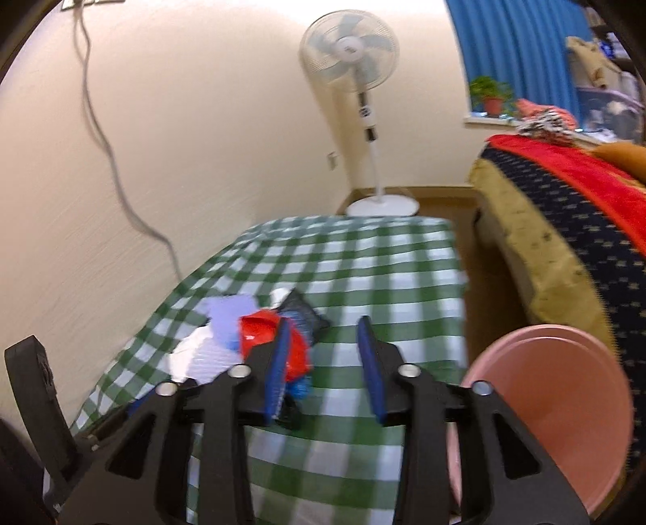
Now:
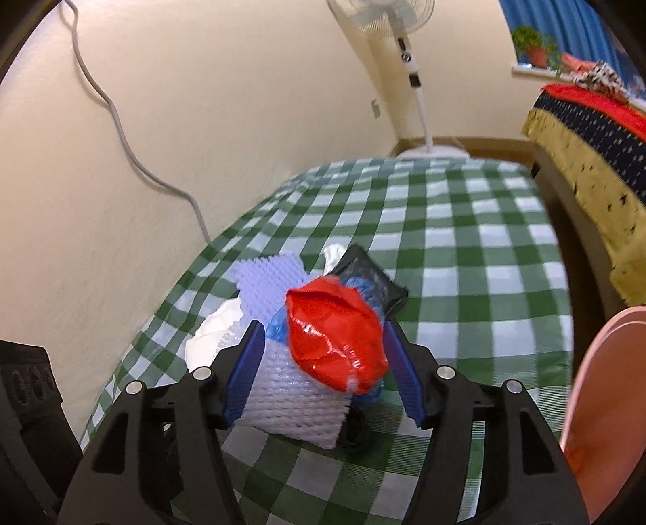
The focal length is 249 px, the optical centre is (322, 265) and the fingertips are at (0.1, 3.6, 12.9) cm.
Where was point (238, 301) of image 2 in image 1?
[208, 328]
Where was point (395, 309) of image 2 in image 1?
[322, 334]
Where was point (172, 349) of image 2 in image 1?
[153, 364]
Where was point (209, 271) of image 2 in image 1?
[182, 304]
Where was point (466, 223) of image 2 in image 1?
[384, 271]
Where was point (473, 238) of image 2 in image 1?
[388, 283]
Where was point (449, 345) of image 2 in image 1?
[357, 358]
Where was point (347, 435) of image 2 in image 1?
[284, 416]
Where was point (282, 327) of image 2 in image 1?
[239, 343]
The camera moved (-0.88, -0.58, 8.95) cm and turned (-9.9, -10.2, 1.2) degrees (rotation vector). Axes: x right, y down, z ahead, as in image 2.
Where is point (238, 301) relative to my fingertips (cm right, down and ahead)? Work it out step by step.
Match in image 1: (208, 328)
Lens distortion: too large to triangulate
Depth ≈ 25.8 cm
Right of the camera ≈ -9.1 cm
Down from the camera ≈ 3.9 cm
From the fingertips = (right, down, depth) - fingertips = (-9.1, 3.9, 25.8) - (0.1, 3.6, 12.9) = (-9.2, 0.3, 12.9) cm
If I closed now, would that point be between the fingertips? no
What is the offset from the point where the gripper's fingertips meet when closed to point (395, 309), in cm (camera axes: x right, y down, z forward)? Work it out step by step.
Match in image 1: (322, 334)
Lens distortion: too large to triangulate
Depth ≈ 19.6 cm
Right of the camera ≈ 6.0 cm
Down from the camera ≈ 3.6 cm
From the fingertips = (right, down, depth) - fingertips = (6.0, 3.6, 19.6) - (0.1, 3.6, 12.9) = (5.9, 0.0, 6.7) cm
If I closed now, would that point be between the fingertips? no
